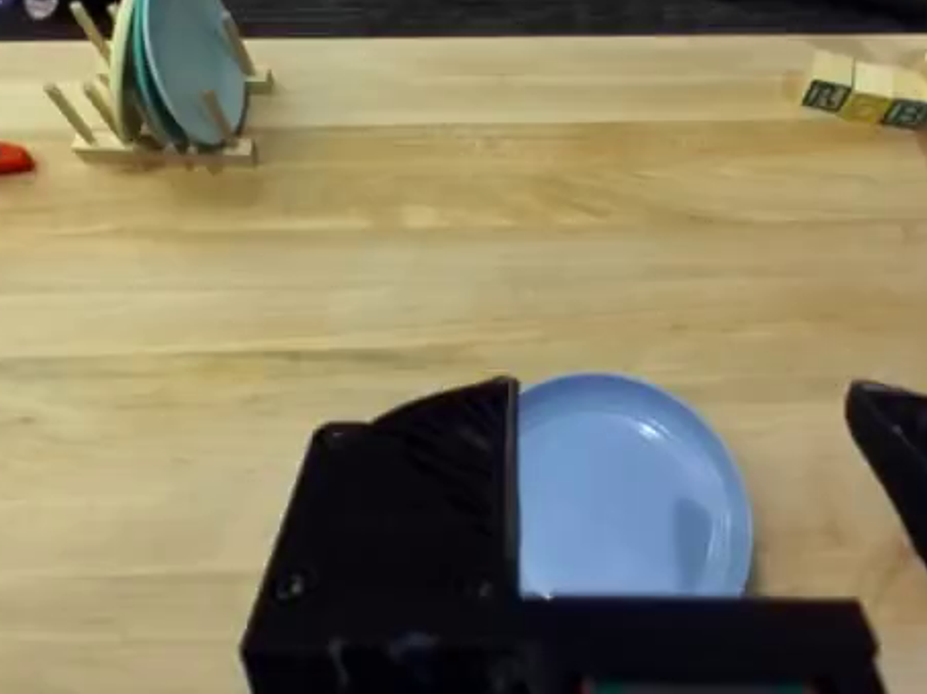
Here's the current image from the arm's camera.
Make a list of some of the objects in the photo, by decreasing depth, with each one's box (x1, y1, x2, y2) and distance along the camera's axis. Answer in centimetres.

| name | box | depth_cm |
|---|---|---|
| wooden alphabet block | [802, 51, 856, 112] | 56.1 |
| wooden alphabet block | [839, 61, 894, 122] | 56.0 |
| wooden dish rack | [43, 2, 274, 167] | 53.9 |
| light blue plate | [519, 374, 753, 596] | 46.0 |

